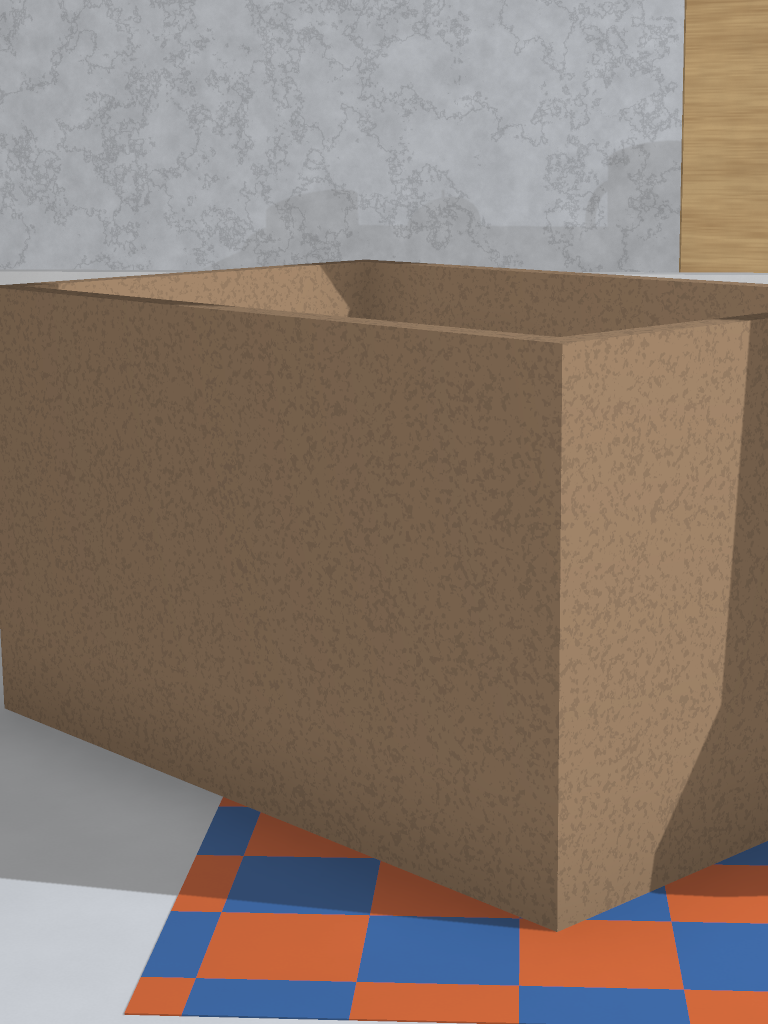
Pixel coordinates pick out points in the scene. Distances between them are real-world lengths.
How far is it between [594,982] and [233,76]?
11.962ft

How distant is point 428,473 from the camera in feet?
1.801

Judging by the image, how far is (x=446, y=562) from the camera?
0.549 meters

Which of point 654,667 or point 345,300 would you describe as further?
point 345,300

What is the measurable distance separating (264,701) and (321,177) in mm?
3416

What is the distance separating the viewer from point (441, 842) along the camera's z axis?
1.863 ft

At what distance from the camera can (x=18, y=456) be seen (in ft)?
2.353

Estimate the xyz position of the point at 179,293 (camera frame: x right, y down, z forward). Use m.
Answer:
(-0.085, -0.090, 0.769)

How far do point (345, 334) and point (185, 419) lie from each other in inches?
3.54

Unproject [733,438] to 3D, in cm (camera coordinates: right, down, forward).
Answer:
(10.5, -2.2, 56.1)

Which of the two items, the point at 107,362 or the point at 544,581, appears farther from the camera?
the point at 107,362

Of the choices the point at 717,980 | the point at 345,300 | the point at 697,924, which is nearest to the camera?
the point at 717,980

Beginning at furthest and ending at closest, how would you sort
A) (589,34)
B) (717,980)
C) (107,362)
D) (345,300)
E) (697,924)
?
(589,34) → (345,300) → (107,362) → (697,924) → (717,980)

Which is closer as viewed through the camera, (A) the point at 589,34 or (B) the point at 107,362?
(B) the point at 107,362

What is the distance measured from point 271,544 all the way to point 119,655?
0.106 metres

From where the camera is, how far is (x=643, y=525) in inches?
21.16

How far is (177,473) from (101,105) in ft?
11.814

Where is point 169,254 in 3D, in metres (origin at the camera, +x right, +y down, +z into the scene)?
(-0.473, -0.568, 4.103)

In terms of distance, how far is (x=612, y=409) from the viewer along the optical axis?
52.1cm

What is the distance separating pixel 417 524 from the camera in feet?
1.823

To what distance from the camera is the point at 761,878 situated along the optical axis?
57.3 cm

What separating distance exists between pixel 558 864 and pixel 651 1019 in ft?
0.202

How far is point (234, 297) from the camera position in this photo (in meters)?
0.789
